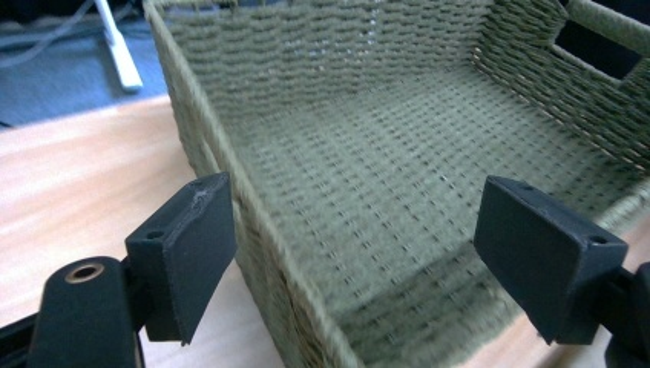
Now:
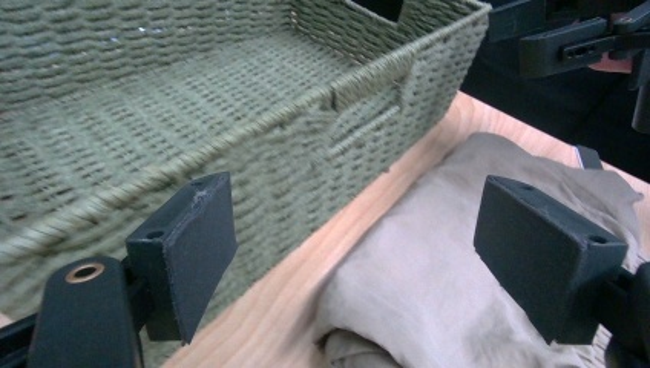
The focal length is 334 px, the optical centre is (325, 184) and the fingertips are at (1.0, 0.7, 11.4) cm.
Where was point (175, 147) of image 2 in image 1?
[366, 186]
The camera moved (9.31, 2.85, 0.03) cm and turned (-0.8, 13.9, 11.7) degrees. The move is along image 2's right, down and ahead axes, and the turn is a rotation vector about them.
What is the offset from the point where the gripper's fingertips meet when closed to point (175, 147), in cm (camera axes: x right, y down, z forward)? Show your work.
In image 1: (366, 186)
Lens distortion: small
With the camera's turn undone = (366, 186) rotated by (0.8, -13.9, -11.7) degrees = (284, 181)
Parallax in x = 284 − 175 = 109 px
Pixels from centre = 284 − 325 = -41 px
Depth = (focal length × move right − pixels from centre × move ahead) ÷ parallax = (334 × 9.31 − (-41) × 0.03) ÷ 109 = (3109.54 − (-1.23)) ÷ 109 = 3110.77 ÷ 109 = 28.5 cm
Right of the camera = (x − centre x) × depth ÷ focal length = (175 − 325) × 28.5 ÷ 334 = -12.8 cm
Down from the camera = (y − centre y) × depth ÷ focal length = (147 − 184) × 28.5 ÷ 334 = -3.2 cm
Offset = (right, down, depth) − fingertips = (-12.8, -3.2, 28.5) − (1.0, 0.7, 11.4) = (-13.8, -3.9, 17.1) cm
Is that point where the fingertips would close? no
